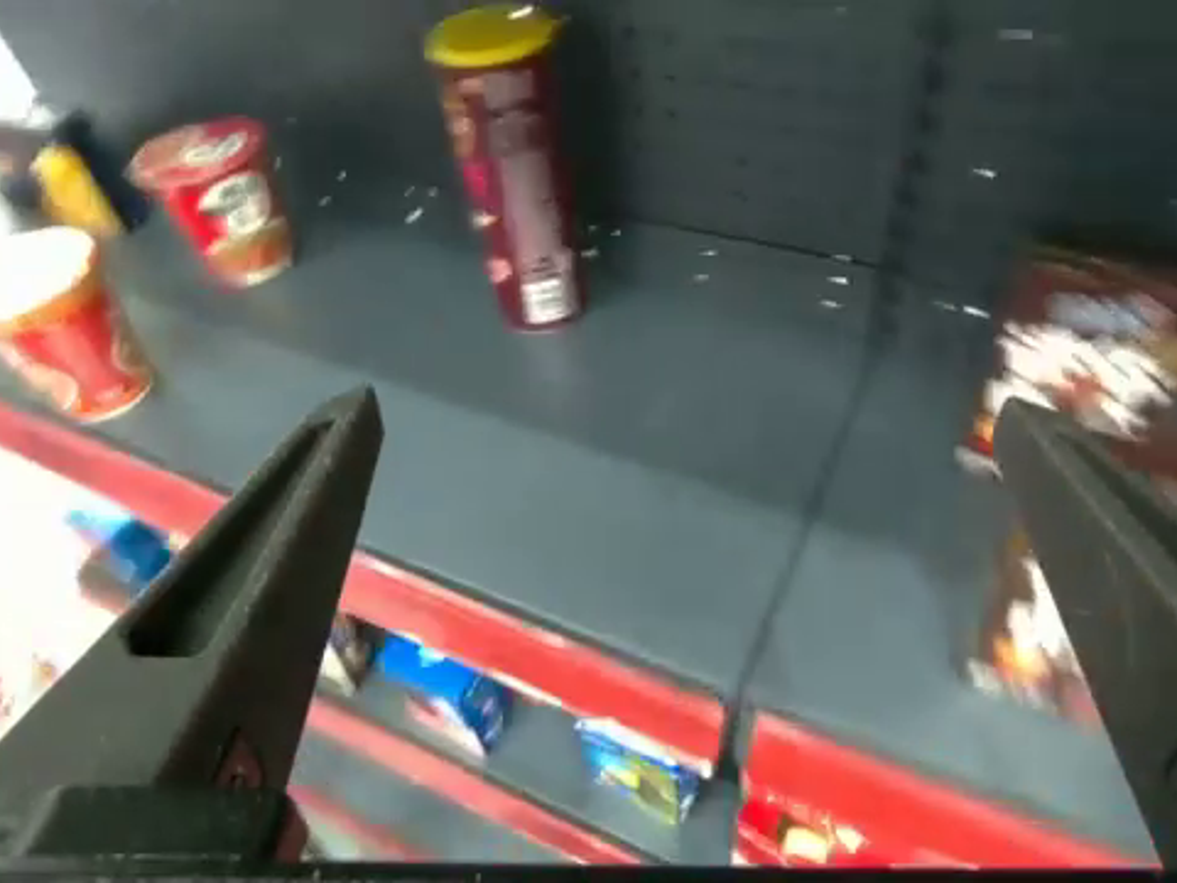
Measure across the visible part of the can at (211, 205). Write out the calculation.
Physical size: about 12.2 cm
Endpoints: (191, 127), (231, 284)
Size in the image = sqrt((231 - 191)^2 + (284 - 127)^2) = 162 px
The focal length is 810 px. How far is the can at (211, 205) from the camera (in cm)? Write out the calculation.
Distance = focal length * physical size / size in the image = 810 * 12.2 / 162 = 61.0 cm
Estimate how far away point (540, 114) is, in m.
0.50
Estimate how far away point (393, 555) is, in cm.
48.7
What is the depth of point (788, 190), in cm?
56.2
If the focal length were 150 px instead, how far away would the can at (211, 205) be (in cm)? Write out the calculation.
Distance = focal length * physical size / size in the image = 150 * 12.2 / 162 = 11.3 cm
